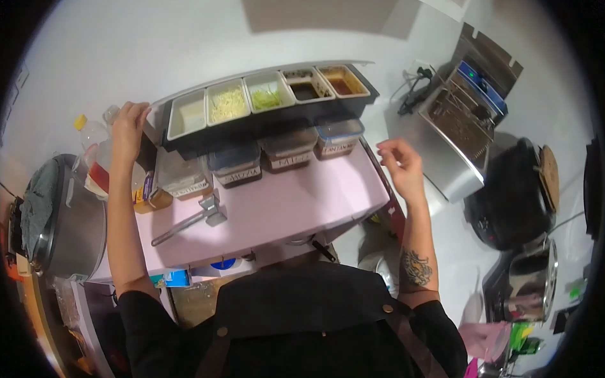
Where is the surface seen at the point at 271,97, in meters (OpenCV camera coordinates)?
(-0.074, -0.218, 0.431)

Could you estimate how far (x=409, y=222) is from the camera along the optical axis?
11.89 inches

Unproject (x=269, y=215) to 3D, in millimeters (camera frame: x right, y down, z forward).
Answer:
(-79, 63, 474)

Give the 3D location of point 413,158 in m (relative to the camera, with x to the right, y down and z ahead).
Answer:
(0.171, -0.047, 0.269)

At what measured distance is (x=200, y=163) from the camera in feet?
1.31

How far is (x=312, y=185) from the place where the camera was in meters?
0.52

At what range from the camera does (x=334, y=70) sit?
0.45m

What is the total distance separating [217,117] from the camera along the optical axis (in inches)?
14.50

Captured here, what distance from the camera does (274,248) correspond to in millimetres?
1106

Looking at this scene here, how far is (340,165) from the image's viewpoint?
548 millimetres

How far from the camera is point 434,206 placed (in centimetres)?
52.4

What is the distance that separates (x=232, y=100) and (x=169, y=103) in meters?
0.15

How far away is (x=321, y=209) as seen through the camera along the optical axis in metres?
0.49
